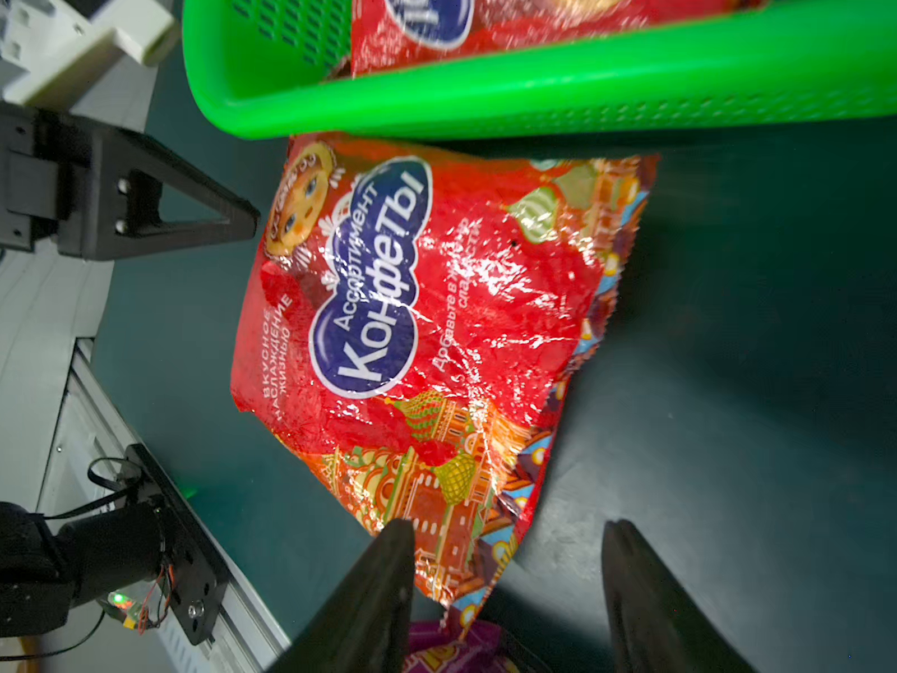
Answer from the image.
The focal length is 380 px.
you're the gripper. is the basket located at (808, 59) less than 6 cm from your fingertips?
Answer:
No.
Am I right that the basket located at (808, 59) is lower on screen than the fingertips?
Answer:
No.
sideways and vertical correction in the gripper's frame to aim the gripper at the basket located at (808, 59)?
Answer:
Right by 7.3 cm / up by 10.2 cm.
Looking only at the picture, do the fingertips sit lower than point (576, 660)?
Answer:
No.
